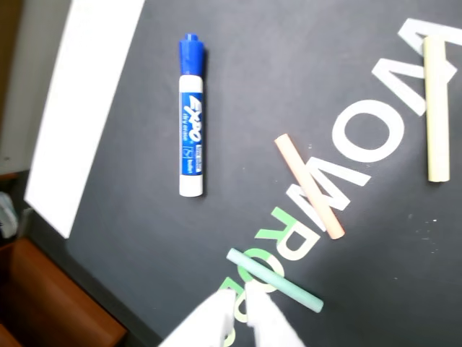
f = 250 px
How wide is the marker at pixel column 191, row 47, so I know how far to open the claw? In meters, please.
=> 0.016 meters wide.
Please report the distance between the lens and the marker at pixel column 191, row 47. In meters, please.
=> 0.179 meters.
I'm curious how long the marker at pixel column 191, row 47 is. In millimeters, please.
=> It measures roughly 120 millimeters.
